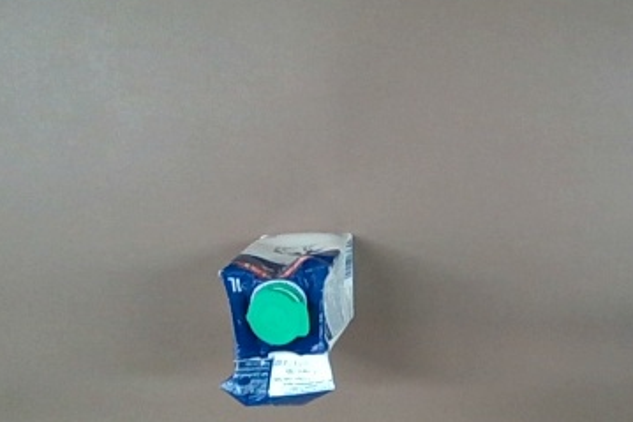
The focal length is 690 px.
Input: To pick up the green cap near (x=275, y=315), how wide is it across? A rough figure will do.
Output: The green cap near (x=275, y=315): about 3 cm.
